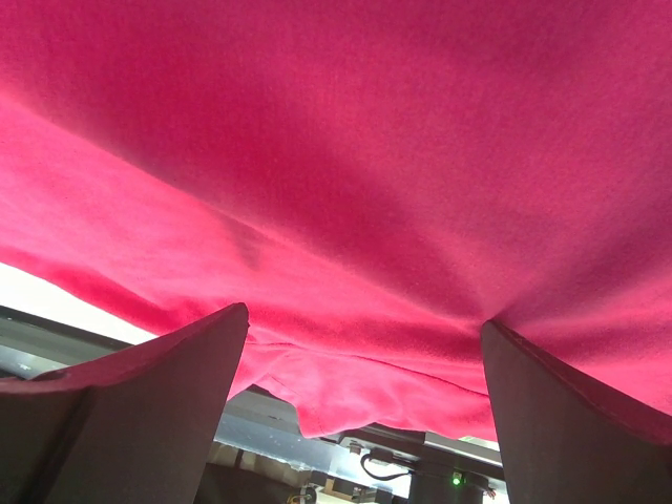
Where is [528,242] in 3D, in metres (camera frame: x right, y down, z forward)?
(0.050, -0.004, 0.107)

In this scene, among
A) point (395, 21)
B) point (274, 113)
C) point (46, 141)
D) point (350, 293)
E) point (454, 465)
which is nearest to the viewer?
point (395, 21)

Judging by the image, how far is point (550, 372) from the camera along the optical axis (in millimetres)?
97

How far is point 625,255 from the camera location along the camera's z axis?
102 mm

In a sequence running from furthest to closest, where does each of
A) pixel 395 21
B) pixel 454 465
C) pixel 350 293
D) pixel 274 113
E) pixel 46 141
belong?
pixel 454 465
pixel 350 293
pixel 46 141
pixel 274 113
pixel 395 21

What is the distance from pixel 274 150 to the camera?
101 mm

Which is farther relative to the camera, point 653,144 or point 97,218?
point 97,218

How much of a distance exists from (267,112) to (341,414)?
0.232 m

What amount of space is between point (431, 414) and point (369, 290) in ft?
0.414

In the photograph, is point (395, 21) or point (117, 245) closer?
point (395, 21)

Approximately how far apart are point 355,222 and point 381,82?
0.043 meters

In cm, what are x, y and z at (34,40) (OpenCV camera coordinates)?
(-6.5, -4.7, 8.7)

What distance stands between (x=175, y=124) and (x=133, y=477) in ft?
0.264

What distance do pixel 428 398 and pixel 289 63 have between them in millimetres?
189

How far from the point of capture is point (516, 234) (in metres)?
0.106

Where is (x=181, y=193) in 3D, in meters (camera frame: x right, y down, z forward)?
(-0.051, -0.021, 0.132)

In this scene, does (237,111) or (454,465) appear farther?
(454,465)

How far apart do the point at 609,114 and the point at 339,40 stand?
5.3cm

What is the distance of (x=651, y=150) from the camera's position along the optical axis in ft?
0.265

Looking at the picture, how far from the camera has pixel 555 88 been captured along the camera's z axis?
0.247 feet

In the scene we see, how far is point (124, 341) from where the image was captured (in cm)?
30.9

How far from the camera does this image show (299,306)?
16.9 cm

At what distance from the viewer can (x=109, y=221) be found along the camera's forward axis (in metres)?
0.145
